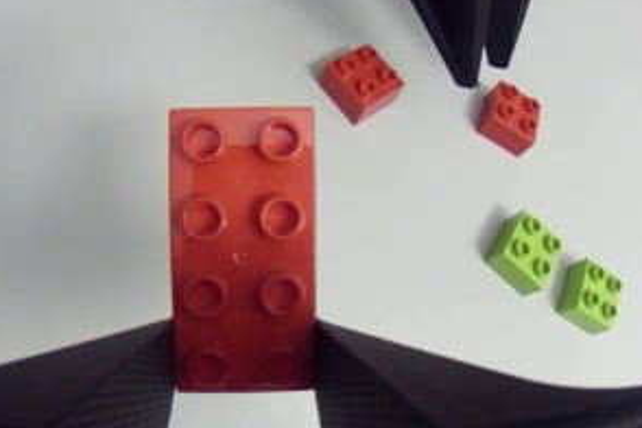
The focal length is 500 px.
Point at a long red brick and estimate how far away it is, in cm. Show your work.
Pixel: (236, 250)
Opposite edges: (242, 108), (242, 391)
Size in pixels = 391 − 108 = 283 px
True size ≈ 6.4 cm
Depth = focal length × true size ÷ size in pixels = 500 × 6.4 ÷ 283 = 11.3 cm
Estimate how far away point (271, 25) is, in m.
0.279
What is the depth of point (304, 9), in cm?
28.6
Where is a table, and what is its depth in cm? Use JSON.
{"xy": [75, 94], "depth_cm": 24.9}
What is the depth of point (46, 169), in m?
0.232
